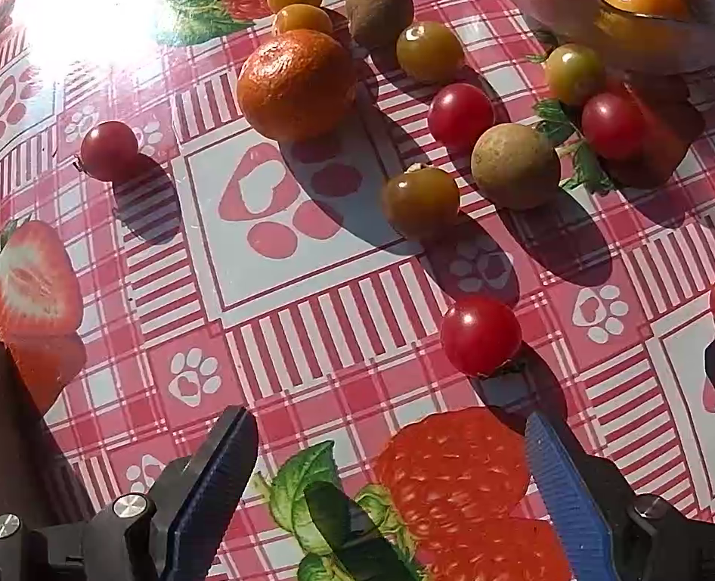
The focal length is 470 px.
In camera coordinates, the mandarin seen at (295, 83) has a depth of 0.126 m.
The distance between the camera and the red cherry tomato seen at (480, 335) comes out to 0.119 m.
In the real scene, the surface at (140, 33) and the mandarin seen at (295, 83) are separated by 0.119 m, point to point.
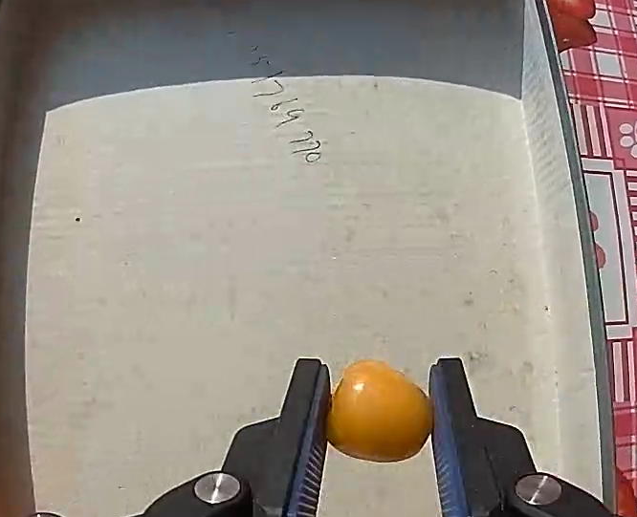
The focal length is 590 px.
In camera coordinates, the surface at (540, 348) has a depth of 0.200 m.
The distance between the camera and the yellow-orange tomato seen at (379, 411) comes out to 0.108 m.
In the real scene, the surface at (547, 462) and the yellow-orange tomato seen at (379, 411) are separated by 0.117 m, point to point.
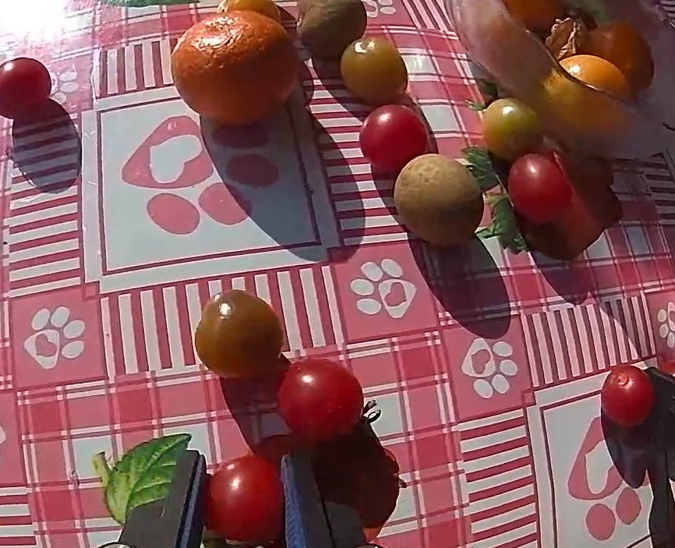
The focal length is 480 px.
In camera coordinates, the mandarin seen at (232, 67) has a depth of 0.126 m.
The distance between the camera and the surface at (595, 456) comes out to 0.143 m.
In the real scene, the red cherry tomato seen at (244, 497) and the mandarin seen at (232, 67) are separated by 0.114 m, point to point.
